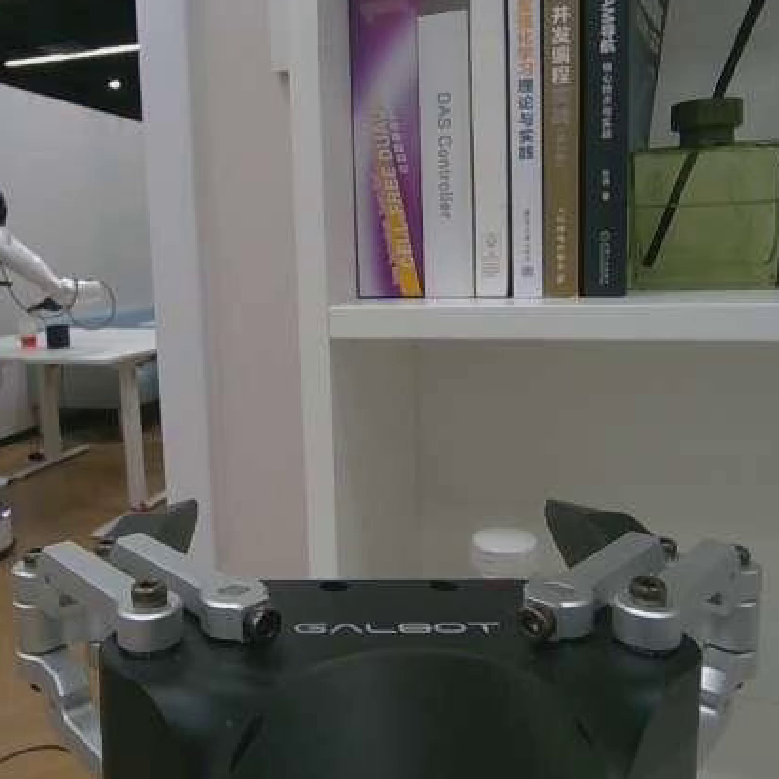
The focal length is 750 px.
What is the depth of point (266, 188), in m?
0.691
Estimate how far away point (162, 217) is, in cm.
72.0
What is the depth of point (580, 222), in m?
0.428
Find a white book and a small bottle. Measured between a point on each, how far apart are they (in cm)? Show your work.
White book: pixel (442, 44), depth: about 44.1 cm
Small bottle: pixel (707, 224), depth: about 45.8 cm
Gap across the image: about 19.7 cm
Depth gap = 45.8 - 44.1 = 1.7 cm
Straight-line distance = sqrt(gap across the image^2 + depth gap^2) = sqrt(19.7^2 + 1.7^2) = 19.8 cm
